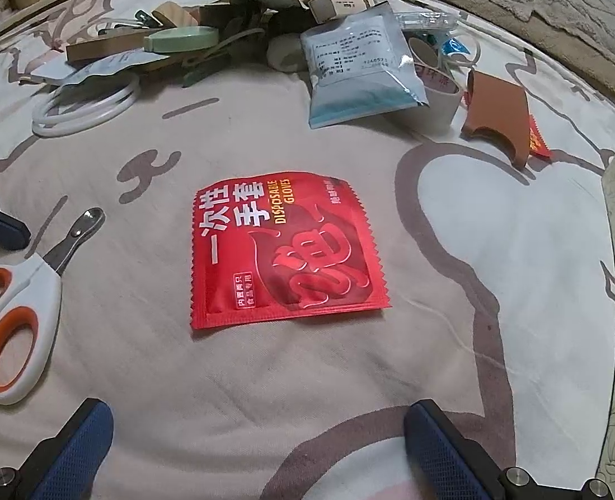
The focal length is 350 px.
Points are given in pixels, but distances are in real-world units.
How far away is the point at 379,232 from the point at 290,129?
0.078 metres

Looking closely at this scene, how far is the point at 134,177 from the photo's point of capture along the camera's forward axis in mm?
156

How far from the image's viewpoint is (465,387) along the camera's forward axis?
109 millimetres

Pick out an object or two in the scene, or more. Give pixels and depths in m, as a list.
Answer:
- packet (287,253): 0.125 m
- scissors (34,287): 0.107 m

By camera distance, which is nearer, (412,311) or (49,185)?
(412,311)

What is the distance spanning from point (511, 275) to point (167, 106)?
21.4cm

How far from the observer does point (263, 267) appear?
4.79 inches

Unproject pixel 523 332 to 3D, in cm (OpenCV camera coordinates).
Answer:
(9.5, 3.1, 12.6)

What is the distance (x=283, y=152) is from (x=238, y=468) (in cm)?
14.3

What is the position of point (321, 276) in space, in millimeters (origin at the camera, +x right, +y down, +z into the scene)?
(5, 9, 121)

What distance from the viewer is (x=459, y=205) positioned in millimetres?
166

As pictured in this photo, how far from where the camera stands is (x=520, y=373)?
0.375 feet

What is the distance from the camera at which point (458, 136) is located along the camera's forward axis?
20.2cm

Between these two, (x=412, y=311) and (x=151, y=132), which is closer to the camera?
(x=412, y=311)

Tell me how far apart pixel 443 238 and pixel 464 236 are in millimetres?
13

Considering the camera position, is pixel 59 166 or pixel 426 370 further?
pixel 59 166

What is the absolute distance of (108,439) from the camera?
0.084 metres

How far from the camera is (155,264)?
12.8 cm
